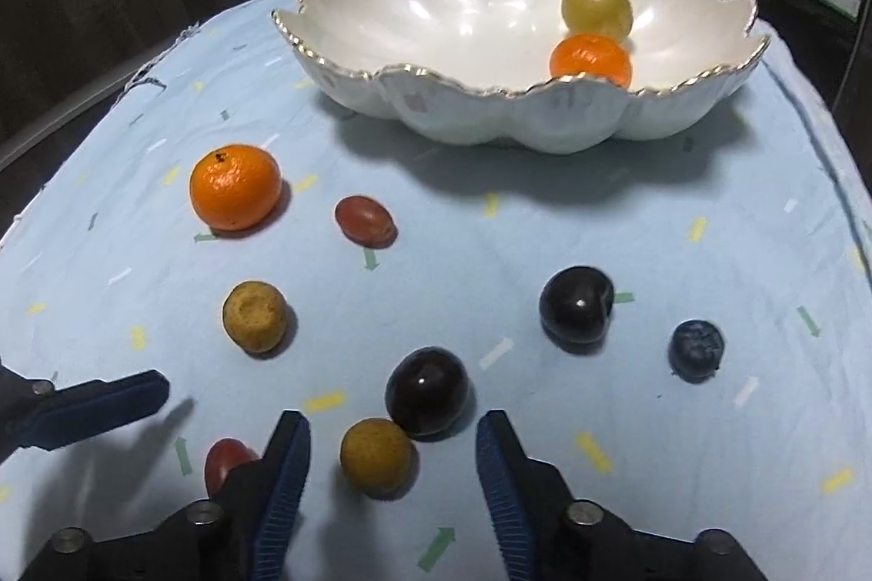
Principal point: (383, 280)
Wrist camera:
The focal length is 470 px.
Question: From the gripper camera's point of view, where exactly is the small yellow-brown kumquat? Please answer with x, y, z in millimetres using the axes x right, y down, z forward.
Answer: [-5, 47, 132]

